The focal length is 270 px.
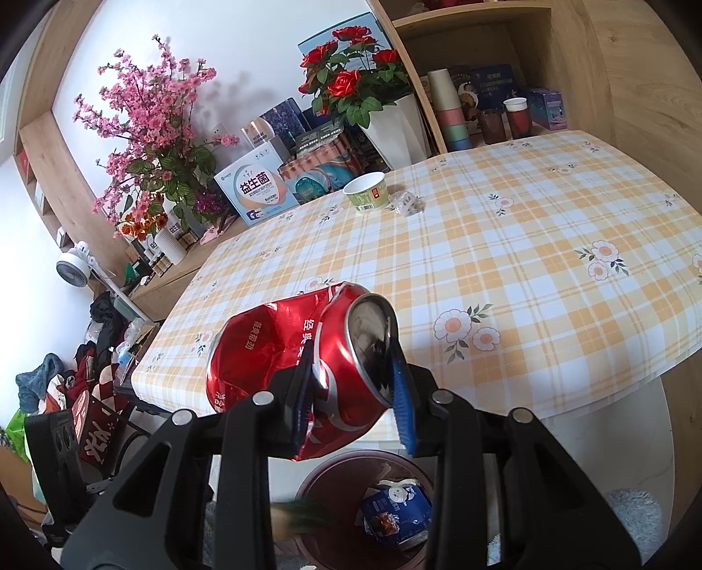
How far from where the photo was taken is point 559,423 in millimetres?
151

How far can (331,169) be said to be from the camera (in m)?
0.67

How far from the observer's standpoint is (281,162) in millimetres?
751

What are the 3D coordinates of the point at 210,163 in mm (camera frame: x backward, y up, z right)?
(-1052, 546, -657)

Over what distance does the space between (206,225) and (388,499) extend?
1405 mm

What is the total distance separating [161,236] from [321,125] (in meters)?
0.95

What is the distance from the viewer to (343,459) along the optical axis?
40.7cm

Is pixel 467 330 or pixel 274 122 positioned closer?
pixel 467 330

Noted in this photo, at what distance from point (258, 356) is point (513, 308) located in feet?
0.76

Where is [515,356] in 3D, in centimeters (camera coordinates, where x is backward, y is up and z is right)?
(-19.8, -6.6, 14.2)

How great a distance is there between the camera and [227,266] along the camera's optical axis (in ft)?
2.16

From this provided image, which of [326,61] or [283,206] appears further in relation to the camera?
[283,206]

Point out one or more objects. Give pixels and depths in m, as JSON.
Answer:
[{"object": "crushed can", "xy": [339, 358], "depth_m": 0.094}]

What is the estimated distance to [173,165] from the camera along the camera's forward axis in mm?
882

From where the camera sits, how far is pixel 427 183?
19.65 inches

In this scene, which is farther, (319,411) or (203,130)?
(203,130)

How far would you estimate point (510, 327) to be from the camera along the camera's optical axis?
0.722 ft

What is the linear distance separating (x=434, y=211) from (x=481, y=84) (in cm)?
60.8
